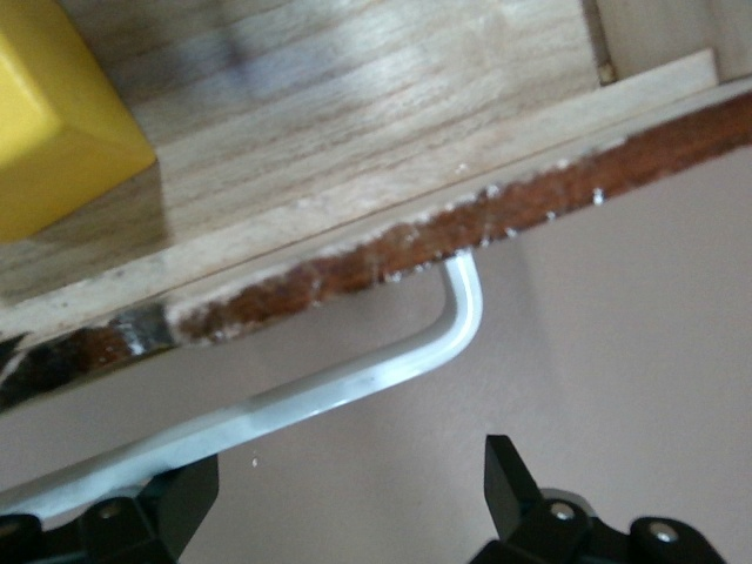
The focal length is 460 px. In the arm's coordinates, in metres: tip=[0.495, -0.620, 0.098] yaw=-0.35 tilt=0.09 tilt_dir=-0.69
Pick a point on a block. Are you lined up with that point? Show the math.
Block: at (72, 141)
Spot straight below the gripper: (346, 372)
Gap right in the picture ~ -0.074 m
Gap up in the picture ~ 0.107 m
Picture right, in the arm's axes = (cos(yaw), sin(yaw)) = (cos(-0.35), sin(-0.35)) = (0.939, -0.343)
Picture up, in the arm's axes = (-sin(yaw), cos(yaw)) = (0.343, 0.939)
Move = gap right * picture right + gap up * picture up = -0.074 * (0.939, -0.343) + 0.107 * (0.343, 0.939) = (-0.033, 0.126) m
Target = tip + move = (0.495, -0.620) + (-0.033, 0.126) = (0.462, -0.494) m
Length of the move = sqrt((-0.033)**2 + 0.126**2) = 0.130 m
Lined up (within 0.02 m)? 0.130 >= 0.02, so no
